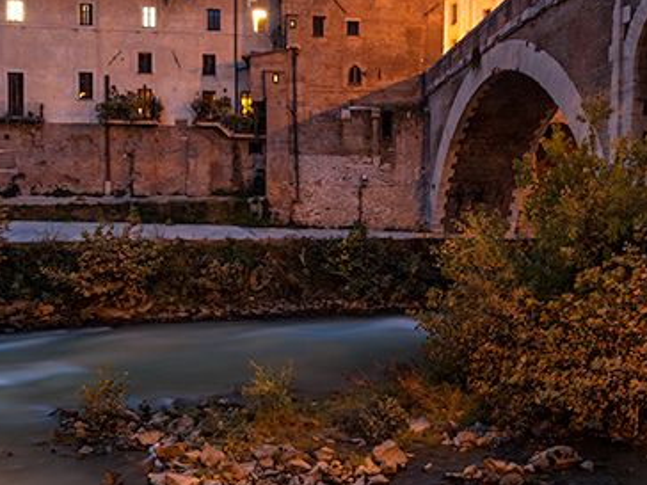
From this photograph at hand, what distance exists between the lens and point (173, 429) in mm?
10060

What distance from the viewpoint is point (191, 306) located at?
18460 millimetres

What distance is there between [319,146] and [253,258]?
19993mm

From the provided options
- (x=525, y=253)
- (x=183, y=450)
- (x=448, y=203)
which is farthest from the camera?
(x=448, y=203)

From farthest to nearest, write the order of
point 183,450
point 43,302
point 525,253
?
point 43,302, point 525,253, point 183,450

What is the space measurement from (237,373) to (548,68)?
34.7 ft

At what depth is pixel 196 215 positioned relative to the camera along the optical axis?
40.0m

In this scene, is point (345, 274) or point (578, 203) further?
point (345, 274)

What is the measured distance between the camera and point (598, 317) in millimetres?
8649

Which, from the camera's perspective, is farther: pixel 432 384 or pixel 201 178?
pixel 201 178

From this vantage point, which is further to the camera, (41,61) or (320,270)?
(41,61)

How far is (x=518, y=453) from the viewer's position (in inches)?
346

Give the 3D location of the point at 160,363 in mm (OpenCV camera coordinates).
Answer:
(-2404, 1907, 14181)

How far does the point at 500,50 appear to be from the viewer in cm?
2228

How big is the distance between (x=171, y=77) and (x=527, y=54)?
2493 cm

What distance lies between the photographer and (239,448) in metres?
9.03

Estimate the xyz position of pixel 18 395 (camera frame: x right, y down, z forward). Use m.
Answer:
(-3.95, 2.09, 12.68)

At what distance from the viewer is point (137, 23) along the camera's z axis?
41.9 meters

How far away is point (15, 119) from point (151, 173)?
5920mm

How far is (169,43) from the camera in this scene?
4198 centimetres

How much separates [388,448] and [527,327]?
81.2 inches

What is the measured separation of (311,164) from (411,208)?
15.8ft

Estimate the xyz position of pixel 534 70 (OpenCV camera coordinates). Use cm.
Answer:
(510, -418, 1986)
